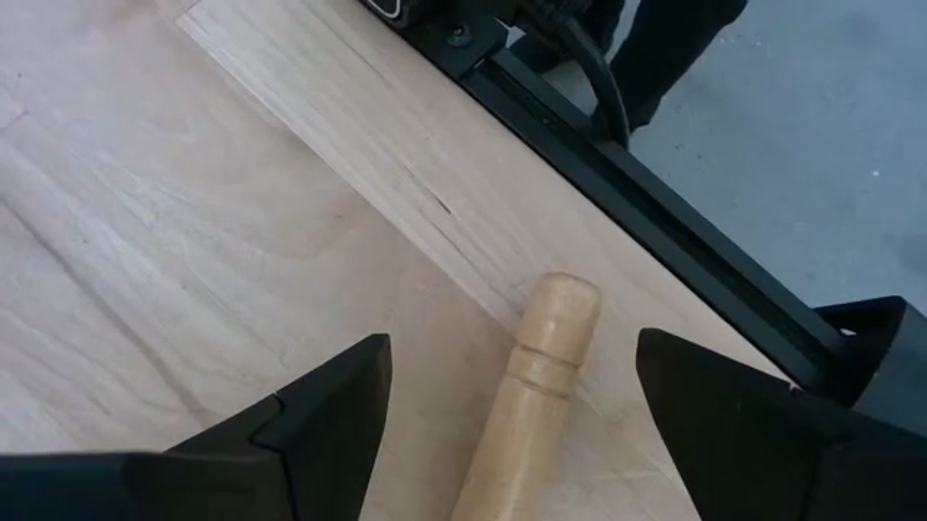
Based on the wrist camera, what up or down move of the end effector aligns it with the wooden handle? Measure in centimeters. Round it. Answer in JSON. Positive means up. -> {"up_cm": -1}
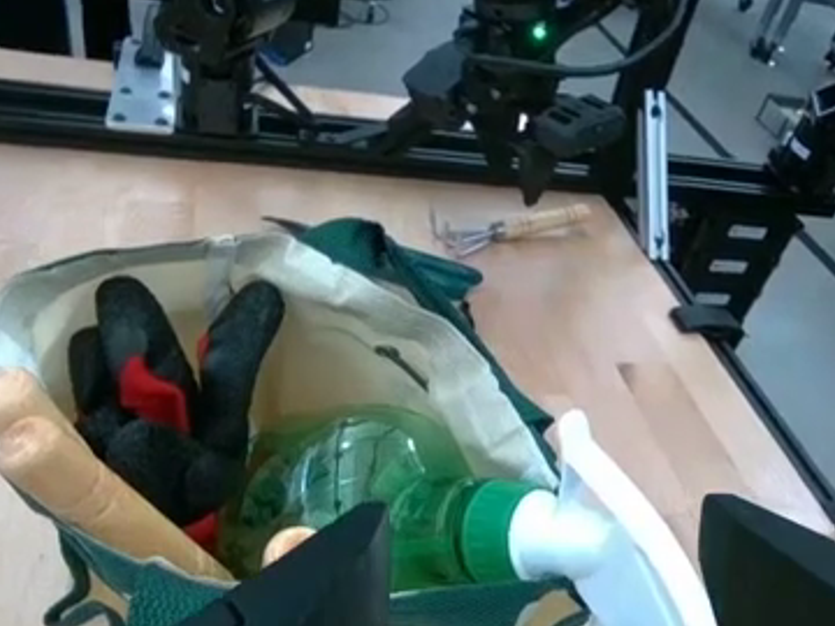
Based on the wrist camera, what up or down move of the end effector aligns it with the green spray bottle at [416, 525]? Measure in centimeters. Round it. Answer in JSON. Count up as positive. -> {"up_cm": -6}
